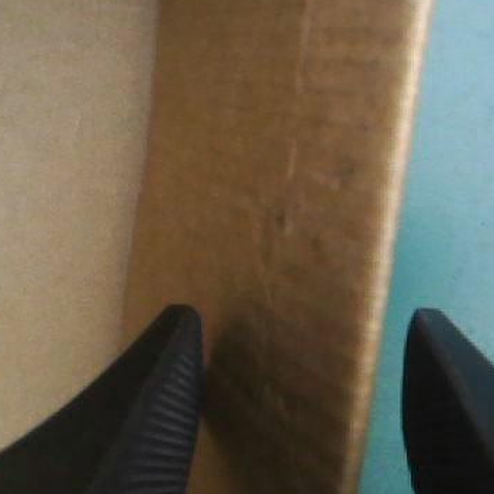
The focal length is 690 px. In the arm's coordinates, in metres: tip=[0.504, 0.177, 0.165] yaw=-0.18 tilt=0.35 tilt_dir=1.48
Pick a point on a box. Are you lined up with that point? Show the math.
Box: pixel (58, 182)
Spot straight below the gripper: (303, 357)
Offset right in the picture ≈ -0.070 m
Offset up in the picture ≈ 0.028 m
Picture right, in the arm's axes = (cos(yaw), sin(yaw)) = (cos(-0.18), sin(-0.18)) = (0.984, -0.179)
Picture up, in the arm's axes = (-sin(yaw), cos(yaw)) = (0.179, 0.984)
Move = offset right × picture right + offset up × picture up = -0.070 × (0.984, -0.179) + 0.028 × (0.179, 0.984) = (-0.064, 0.040) m
Target = tip + move = (0.504, 0.177) + (-0.064, 0.040) = (0.440, 0.217) m
Distance to move = √((-0.064)² + 0.040²) = 0.075 m
Lined up (within 0.02 m)? 0.075 ≥ 0.02, so no
